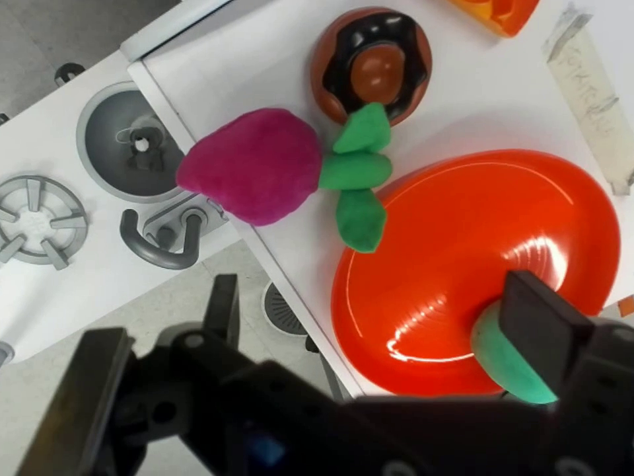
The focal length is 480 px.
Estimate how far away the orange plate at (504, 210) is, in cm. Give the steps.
Actual span ~ 18.1 cm
Edges: (352, 364), (590, 176)
Apparent span = sqrt((590 - 352)**2 + (364 - 176)**2) = 303 px
Distance from the camera = focal length * actual span / apparent span = 480 * 18.1 / 303 = 28.7 cm
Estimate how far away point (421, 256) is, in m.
0.306
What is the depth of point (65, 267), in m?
0.701
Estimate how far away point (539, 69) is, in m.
0.264
